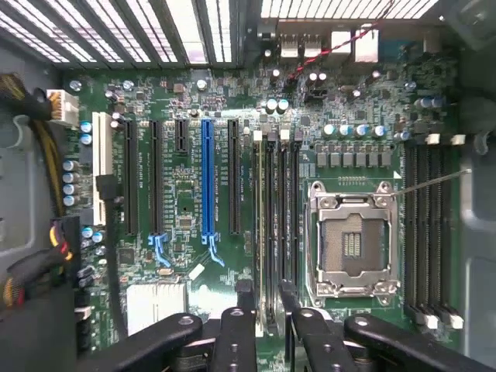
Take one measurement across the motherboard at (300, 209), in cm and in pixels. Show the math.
Physical span ≈ 30.7 cm
Edge pixels: (82, 229), (457, 195)
Span in the image = √((457 - 82)² + (229 - 195)²) = 377 px
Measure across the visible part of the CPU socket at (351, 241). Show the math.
Physical span ≈ 8.4 cm
Edge pixels: (351, 193), (352, 297)
Span in the image = √((352 - 351)² + (297 - 193)²) = 104 px
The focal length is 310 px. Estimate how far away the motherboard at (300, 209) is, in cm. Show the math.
Depth = focal length × physical span / span in the image = 310 × 30.7 / 377 = 25.2 cm
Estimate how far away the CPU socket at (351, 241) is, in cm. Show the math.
Depth = focal length × physical span / span in the image = 310 × 8.4 / 104 = 25.0 cm
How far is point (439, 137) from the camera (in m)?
0.234
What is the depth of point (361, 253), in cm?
24.8
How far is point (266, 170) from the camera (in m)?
0.245
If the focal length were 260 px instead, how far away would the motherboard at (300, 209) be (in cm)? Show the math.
Depth = focal length × physical span / span in the image = 260 × 30.7 / 377 = 21.2 cm
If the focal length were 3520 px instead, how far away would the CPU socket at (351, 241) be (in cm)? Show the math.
Depth = focal length × physical span / span in the image = 3520 × 8.4 / 104 = 284.3 cm
